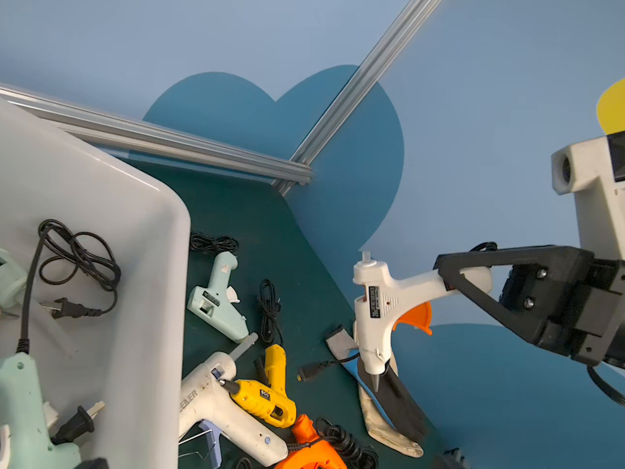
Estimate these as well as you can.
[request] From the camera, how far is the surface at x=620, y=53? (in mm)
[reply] 580 mm
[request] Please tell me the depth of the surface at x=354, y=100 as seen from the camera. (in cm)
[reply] 76.1 cm
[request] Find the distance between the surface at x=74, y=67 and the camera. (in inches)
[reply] 15.7 in
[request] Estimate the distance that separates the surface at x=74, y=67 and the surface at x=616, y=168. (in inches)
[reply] 21.4 in
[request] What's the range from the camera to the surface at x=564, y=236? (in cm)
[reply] 60.7 cm
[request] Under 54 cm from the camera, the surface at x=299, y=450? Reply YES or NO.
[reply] YES
